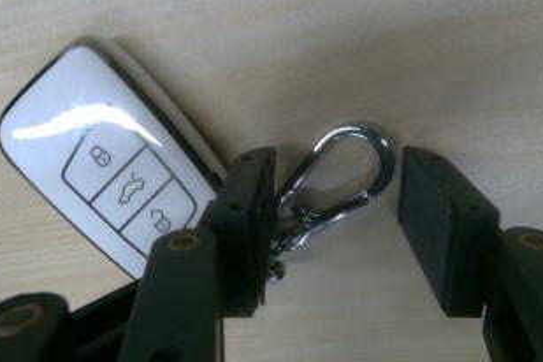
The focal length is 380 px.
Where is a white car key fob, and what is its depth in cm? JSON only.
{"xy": [106, 146], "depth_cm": 10.4}
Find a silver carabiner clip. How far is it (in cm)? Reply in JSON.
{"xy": [313, 220], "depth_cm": 11.4}
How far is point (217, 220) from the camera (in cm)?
6.9
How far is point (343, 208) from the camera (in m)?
0.113
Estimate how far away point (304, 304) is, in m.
0.130
